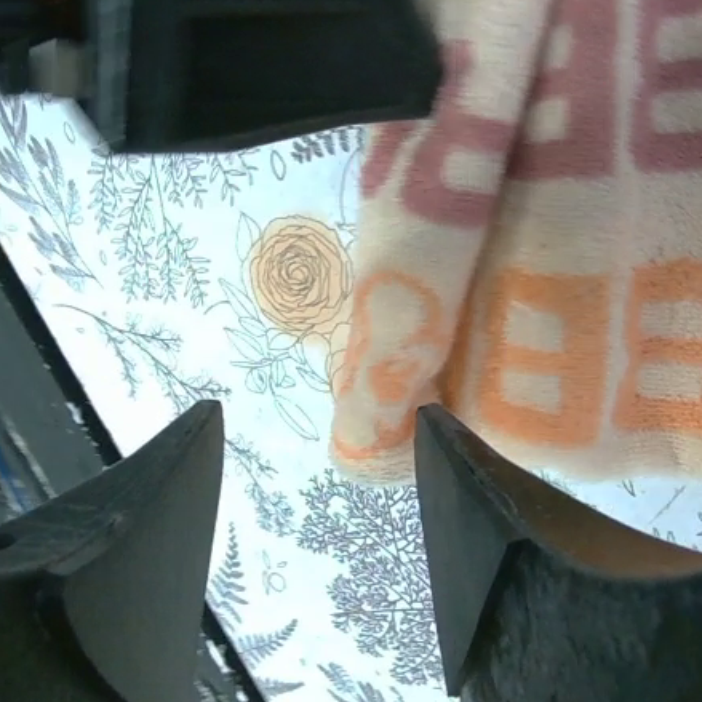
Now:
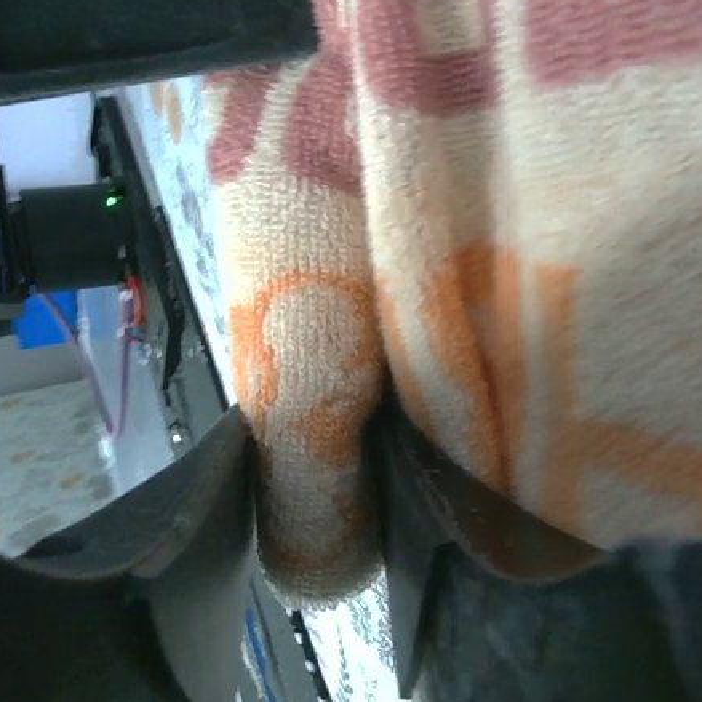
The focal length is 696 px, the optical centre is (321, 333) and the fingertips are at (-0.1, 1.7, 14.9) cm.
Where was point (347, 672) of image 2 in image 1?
[239, 558]
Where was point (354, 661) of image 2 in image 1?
[251, 547]
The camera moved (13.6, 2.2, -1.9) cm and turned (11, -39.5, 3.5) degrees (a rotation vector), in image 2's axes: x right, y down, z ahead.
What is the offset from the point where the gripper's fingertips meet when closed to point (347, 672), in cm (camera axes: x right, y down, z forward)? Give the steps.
Same point in image 1: (239, 558)
Lens distortion: small
Without the rotation = (239, 558) rotated by (-11, 39.5, -3.5) degrees = (816, 776)
Disparity in x = 816 - 347 = 469 px
Pixels from centre = 816 - 321 = 495 px
Depth = (focal length * move right - pixels from centre * move ahead) / disparity = (696 * 13.6 - 495 * (-1.9)) / 469 = (9465.6 - (-940.5)) / 469 = 10406.1 / 469 = 22.2 cm
Right of the camera = (x - centre x) * depth / focal length = (347 - 321) * 22.2 / 696 = 0.8 cm
Down from the camera = (y - centre y) * depth / focal length = (672 - 333) * 22.2 / 696 = 10.8 cm
From the fingertips = (right, down, depth) - fingertips = (0.8, 10.8, 22.2) - (-0.1, 1.7, 14.9) = (0.9, 9.1, 7.3) cm
Between the fingers? no
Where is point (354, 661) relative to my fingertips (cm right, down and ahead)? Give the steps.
Same point in image 1: (251, 547)
Lens distortion: small
Without the rotation = (251, 547) rotated by (-11, 39.5, -3.5) degrees = (833, 764)
Disparity in x = 833 - 354 = 479 px
Pixels from centre = 833 - 321 = 512 px
Depth = (focal length * move right - pixels from centre * move ahead) / disparity = (696 * 13.6 - 512 * (-1.9)) / 479 = (9465.6 - (-972.8)) / 479 = 10438.4 / 479 = 21.8 cm
Right of the camera = (x - centre x) * depth / focal length = (354 - 321) * 21.8 / 696 = 1.0 cm
Down from the camera = (y - centre y) * depth / focal length = (661 - 333) * 21.8 / 696 = 10.3 cm
From the fingertips = (right, down, depth) - fingertips = (1.0, 10.3, 21.8) - (-0.1, 1.7, 14.9) = (1.1, 8.6, 6.9) cm
Between the fingers? no
